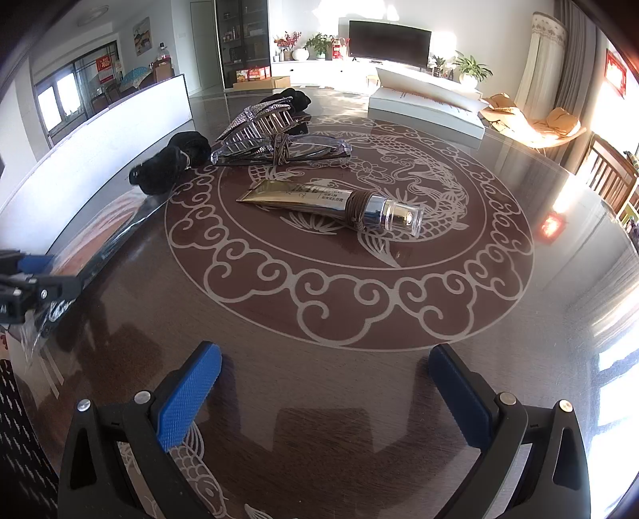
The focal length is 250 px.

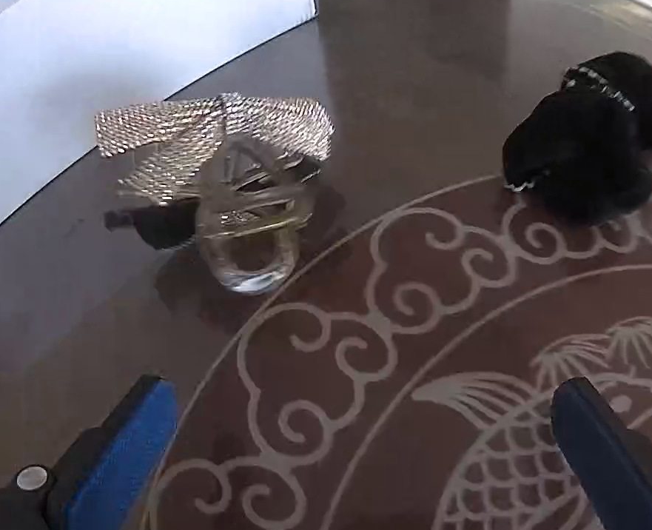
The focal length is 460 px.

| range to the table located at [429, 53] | 24.1 cm |
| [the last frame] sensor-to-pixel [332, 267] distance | 16.3 cm |
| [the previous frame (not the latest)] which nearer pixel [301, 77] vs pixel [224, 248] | Pixel [224, 248] |
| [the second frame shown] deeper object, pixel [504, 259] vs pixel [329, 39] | Pixel [329, 39] |
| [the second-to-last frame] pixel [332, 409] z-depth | 9.6 cm |
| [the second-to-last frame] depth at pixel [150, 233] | 16.2 cm |
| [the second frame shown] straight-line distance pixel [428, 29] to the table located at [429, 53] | 3.6 cm |
